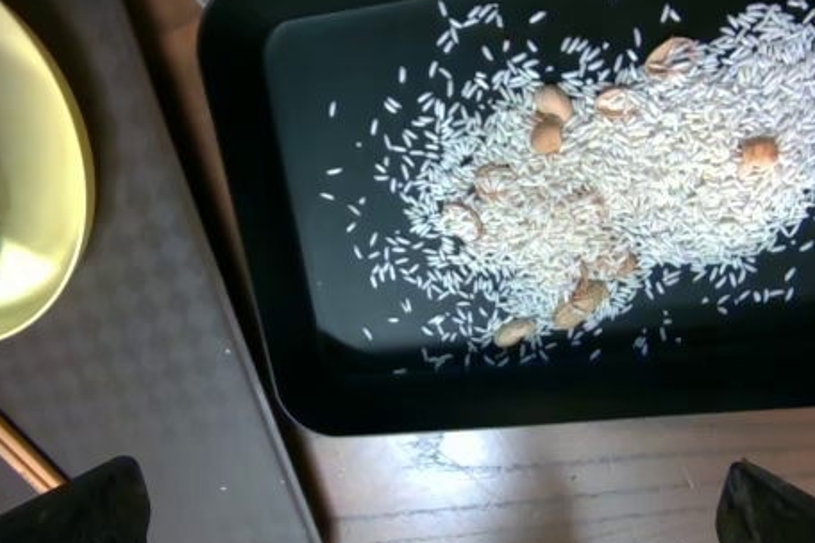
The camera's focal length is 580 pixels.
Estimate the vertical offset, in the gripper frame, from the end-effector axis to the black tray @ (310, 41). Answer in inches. 2.7 in up
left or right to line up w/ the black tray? left
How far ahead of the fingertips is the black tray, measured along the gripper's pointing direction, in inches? 7.7 in
